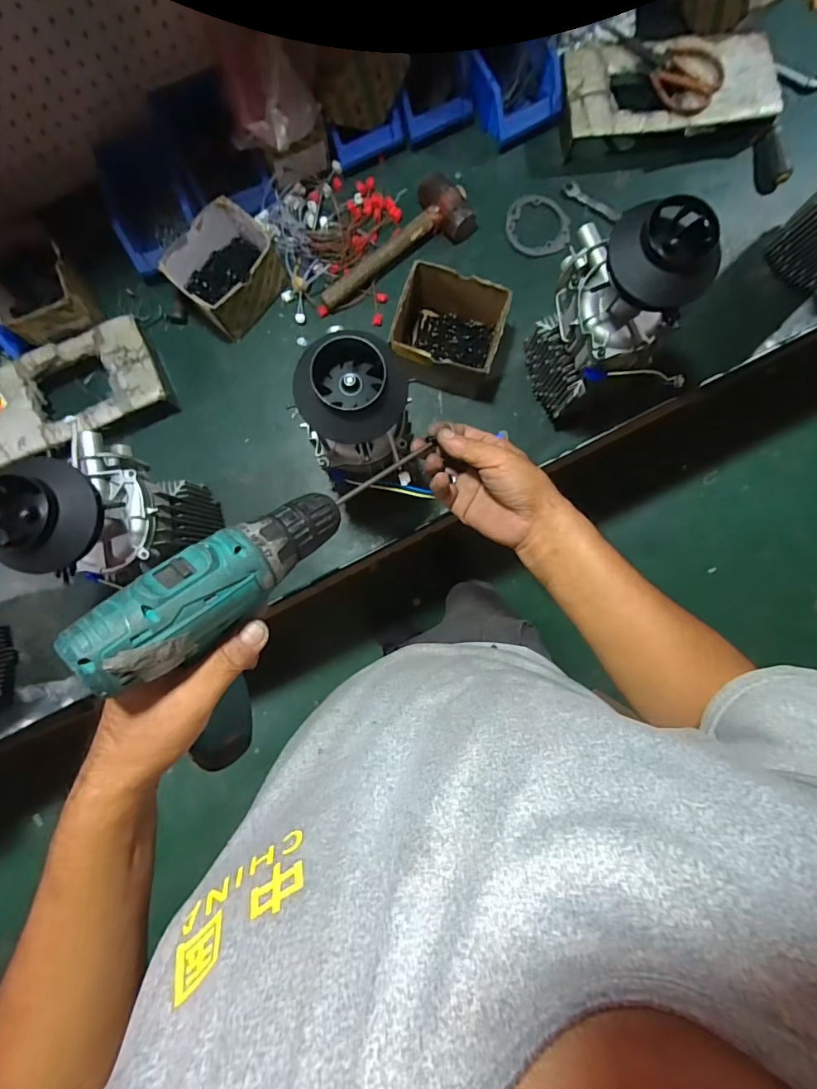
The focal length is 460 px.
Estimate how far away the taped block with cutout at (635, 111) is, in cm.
75.3
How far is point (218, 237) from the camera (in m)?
0.66
